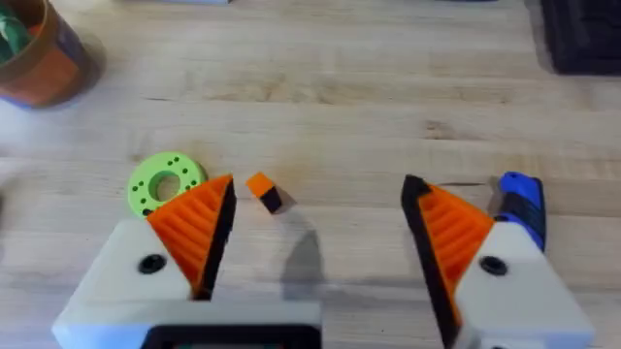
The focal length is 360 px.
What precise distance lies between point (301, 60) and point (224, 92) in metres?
0.113

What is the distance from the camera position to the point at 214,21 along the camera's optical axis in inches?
20.24

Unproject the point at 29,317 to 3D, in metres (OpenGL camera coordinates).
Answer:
(-0.314, -0.164, -0.390)

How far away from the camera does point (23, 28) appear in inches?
16.17

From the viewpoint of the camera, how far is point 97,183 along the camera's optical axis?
438 millimetres

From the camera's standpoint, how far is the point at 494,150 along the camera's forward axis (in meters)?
0.441

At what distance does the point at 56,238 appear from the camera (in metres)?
0.417

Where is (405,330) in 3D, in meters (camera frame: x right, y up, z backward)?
(0.096, -0.172, -0.378)

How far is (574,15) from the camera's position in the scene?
17.09 inches

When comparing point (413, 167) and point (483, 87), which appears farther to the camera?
point (483, 87)

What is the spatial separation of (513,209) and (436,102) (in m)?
0.165

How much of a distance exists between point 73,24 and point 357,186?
476 mm

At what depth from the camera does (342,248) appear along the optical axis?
0.406m

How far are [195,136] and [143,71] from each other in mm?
130

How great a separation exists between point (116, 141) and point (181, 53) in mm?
149

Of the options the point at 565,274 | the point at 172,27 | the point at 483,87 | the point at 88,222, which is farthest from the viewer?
the point at 172,27

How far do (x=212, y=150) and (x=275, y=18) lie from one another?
217 millimetres

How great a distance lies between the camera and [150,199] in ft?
1.347

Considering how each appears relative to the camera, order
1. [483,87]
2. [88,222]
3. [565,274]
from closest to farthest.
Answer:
[565,274] → [88,222] → [483,87]

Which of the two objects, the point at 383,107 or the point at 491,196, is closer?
the point at 491,196

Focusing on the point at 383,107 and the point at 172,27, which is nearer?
the point at 383,107

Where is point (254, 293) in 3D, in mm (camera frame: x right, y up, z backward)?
(-67, -138, -393)

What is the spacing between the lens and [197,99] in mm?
473
